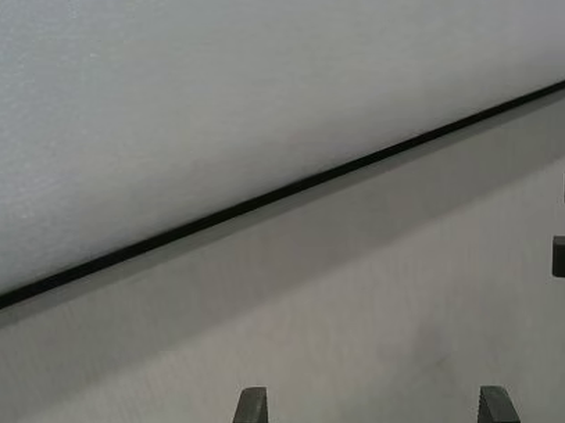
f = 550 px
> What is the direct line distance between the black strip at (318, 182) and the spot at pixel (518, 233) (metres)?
around 0.389 metres
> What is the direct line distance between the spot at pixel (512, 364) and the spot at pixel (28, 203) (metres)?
around 0.773 metres
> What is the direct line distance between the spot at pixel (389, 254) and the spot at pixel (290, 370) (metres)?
around 0.187 metres
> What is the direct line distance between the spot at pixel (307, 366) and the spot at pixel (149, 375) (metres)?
around 0.193 metres
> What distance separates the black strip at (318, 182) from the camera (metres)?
around 0.573 metres
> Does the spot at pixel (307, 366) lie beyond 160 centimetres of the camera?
no
